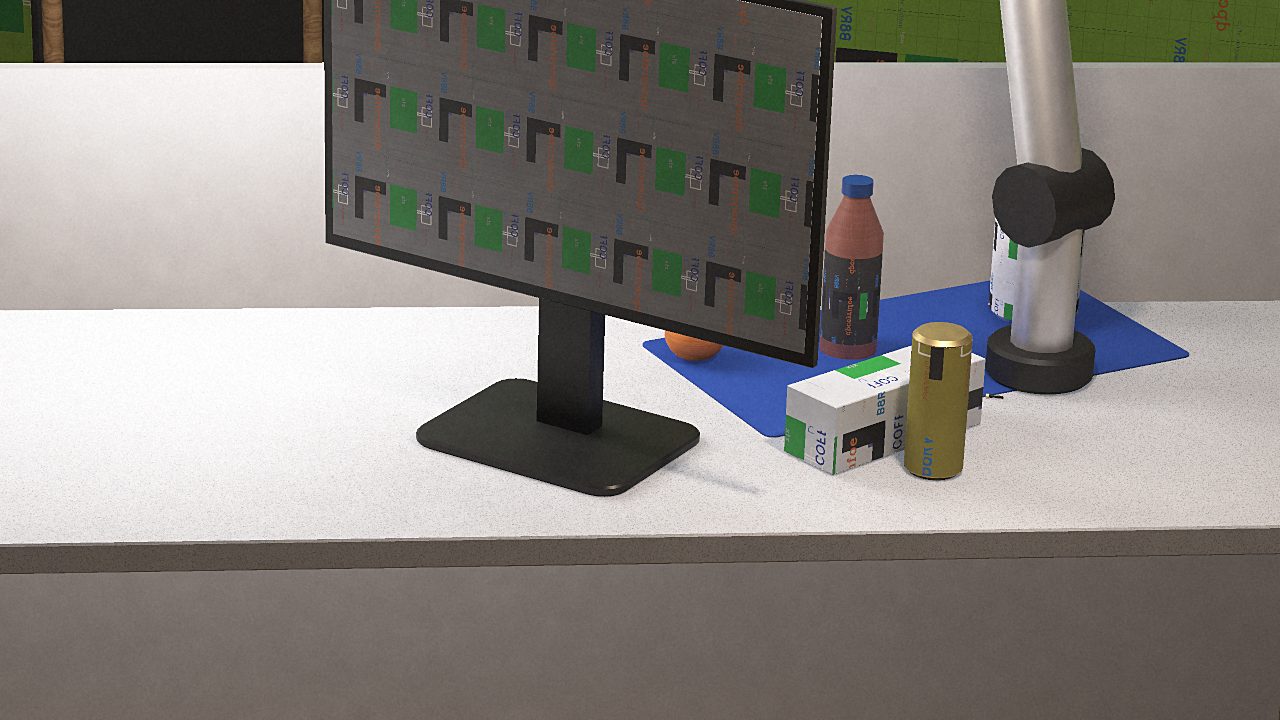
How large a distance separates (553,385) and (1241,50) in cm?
265.7

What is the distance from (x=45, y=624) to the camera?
374.2cm

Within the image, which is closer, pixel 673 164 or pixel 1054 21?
pixel 673 164

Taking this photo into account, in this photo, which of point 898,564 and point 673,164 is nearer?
point 673,164

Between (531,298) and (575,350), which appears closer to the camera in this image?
(575,350)

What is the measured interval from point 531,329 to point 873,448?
43.3 centimetres

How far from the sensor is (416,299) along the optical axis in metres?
3.633

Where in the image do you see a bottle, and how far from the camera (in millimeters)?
[852,274], 3152 millimeters

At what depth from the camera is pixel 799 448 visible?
2963 millimetres

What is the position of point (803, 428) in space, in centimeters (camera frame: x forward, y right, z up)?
(295.2, 14.6, -6.1)

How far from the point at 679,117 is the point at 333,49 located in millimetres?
364

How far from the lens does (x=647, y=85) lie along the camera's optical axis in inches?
110.76

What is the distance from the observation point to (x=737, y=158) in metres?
2.788

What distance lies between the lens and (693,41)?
277.4 centimetres

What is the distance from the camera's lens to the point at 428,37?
114.97 inches

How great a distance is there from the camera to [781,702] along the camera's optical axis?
12.707ft

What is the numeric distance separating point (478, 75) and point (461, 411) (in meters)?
0.321

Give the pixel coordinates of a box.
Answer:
[859,411]

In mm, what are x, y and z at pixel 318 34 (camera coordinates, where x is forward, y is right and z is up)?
(4533, -442, 447)
